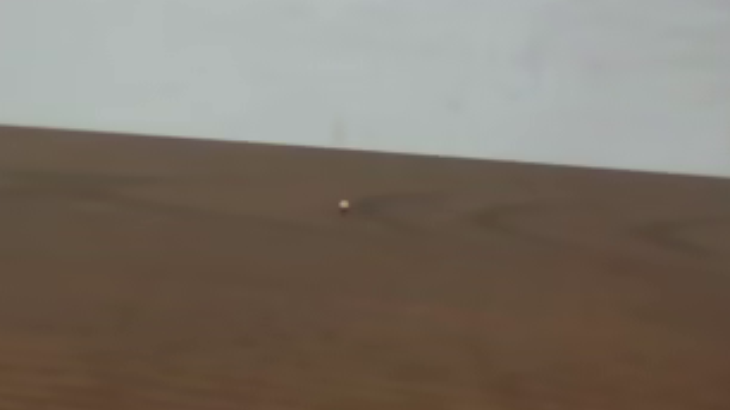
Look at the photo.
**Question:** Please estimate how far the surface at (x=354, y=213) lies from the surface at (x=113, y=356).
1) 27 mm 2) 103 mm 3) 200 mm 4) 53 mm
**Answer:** 3

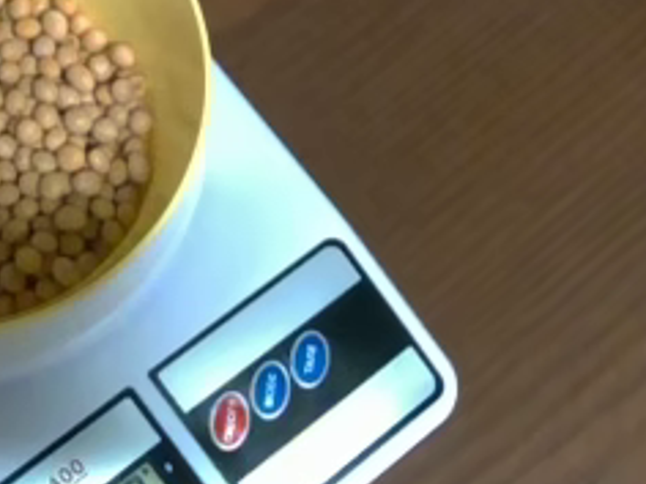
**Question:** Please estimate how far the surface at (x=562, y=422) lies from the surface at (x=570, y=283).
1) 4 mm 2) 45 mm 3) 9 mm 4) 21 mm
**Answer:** 2

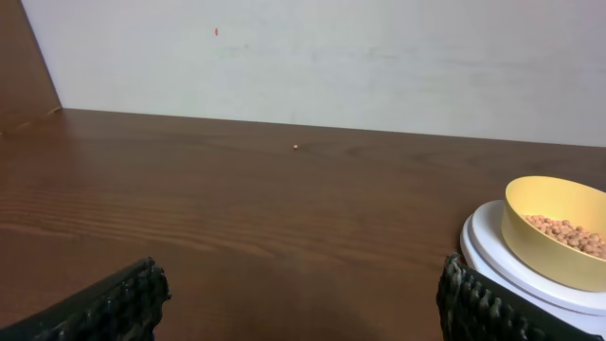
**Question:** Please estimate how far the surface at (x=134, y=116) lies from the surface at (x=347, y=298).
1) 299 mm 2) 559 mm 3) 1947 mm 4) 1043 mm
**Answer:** 2

